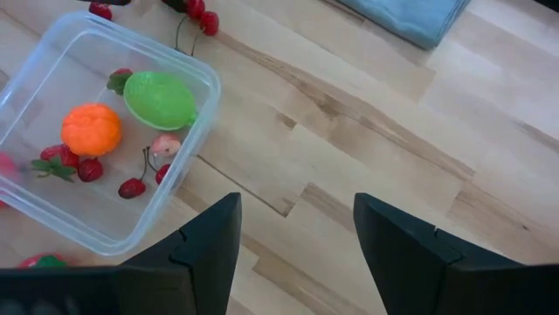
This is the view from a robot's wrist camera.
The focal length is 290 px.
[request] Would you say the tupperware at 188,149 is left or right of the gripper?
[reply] Left
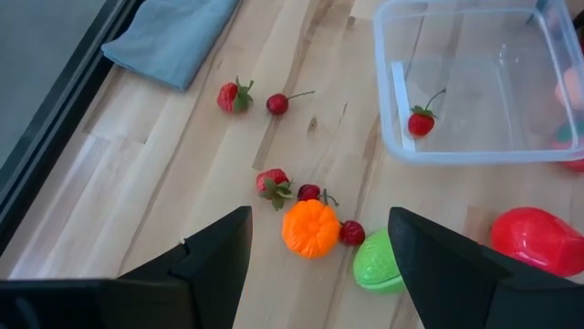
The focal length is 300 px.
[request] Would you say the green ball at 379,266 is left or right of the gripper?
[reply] Right
